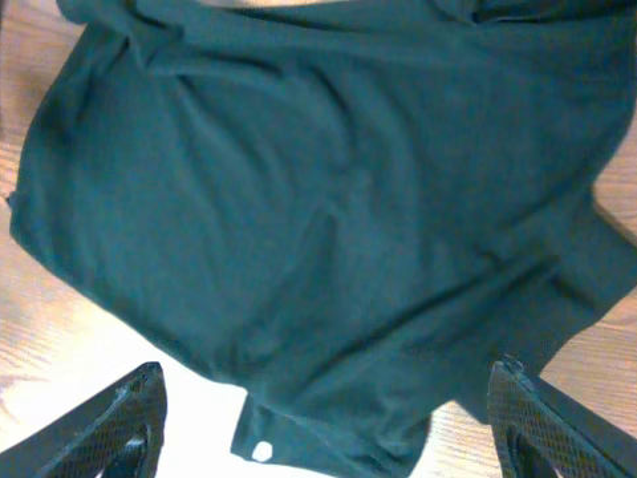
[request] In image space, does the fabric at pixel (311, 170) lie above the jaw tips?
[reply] yes
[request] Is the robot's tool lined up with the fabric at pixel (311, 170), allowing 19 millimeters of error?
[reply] no
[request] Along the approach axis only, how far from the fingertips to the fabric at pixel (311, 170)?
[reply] 32.3 centimeters
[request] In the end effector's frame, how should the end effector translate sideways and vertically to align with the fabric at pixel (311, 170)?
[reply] left: 1.4 centimeters; down: 4.0 centimeters
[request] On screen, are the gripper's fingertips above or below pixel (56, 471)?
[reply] above
